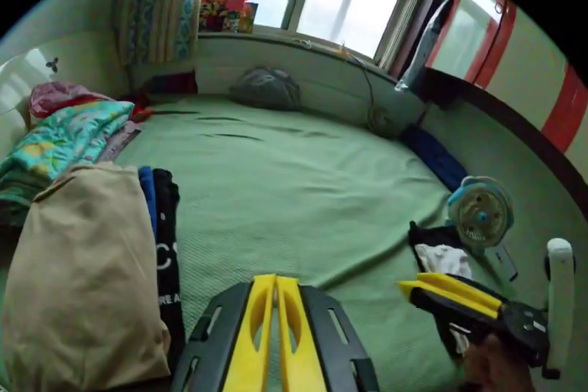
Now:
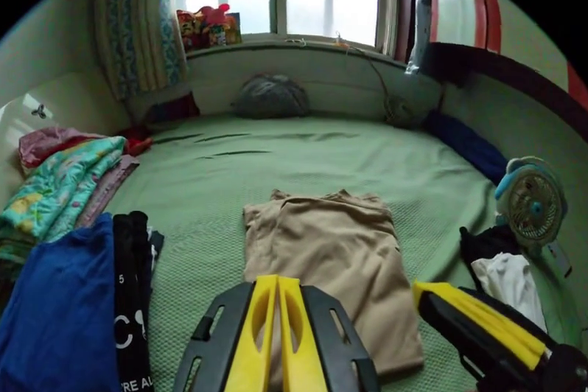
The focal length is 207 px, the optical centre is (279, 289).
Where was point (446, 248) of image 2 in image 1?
[395, 235]
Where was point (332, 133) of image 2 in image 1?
[318, 131]
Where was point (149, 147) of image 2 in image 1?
[150, 116]
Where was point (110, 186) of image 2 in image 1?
[116, 147]
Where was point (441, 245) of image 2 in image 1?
[392, 232]
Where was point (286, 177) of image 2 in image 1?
[276, 165]
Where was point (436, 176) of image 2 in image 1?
[402, 181]
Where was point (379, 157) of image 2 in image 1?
[355, 159]
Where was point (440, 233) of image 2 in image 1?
[393, 223]
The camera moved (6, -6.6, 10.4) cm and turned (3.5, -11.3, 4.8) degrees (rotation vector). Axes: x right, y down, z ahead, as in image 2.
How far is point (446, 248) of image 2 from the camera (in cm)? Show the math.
In image 1: (395, 235)
Lens distortion: too large to triangulate
Estimated depth ≈ 33.2 cm
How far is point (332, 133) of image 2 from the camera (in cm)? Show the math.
In image 1: (318, 131)
Lens distortion: too large to triangulate
Estimated depth ≈ 71.3 cm
